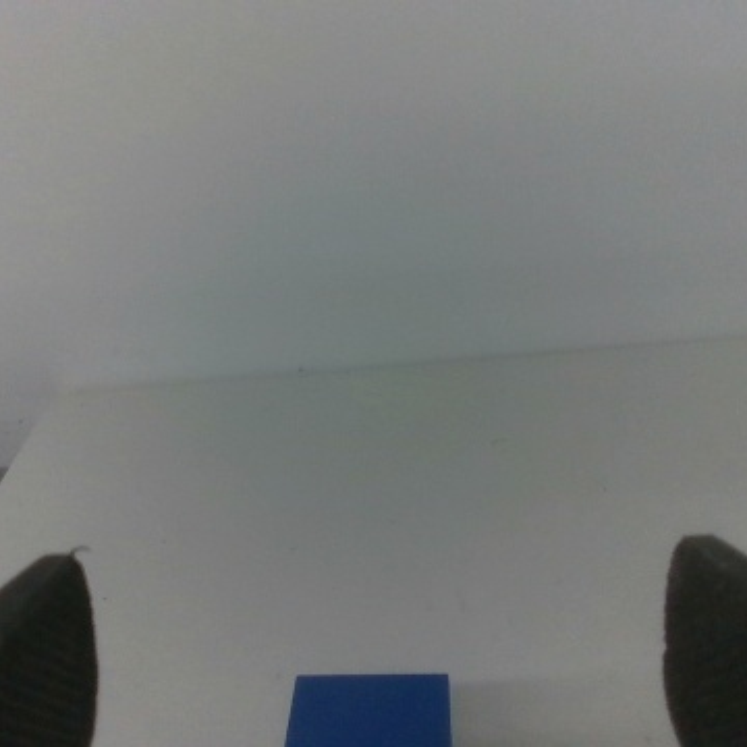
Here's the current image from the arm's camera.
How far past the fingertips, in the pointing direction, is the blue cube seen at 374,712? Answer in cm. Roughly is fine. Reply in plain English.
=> Ignoring sideways offset, the blue cube seen at 374,712 is ahead of the fingertips along the gripper's pointing direction by 14 centimeters.
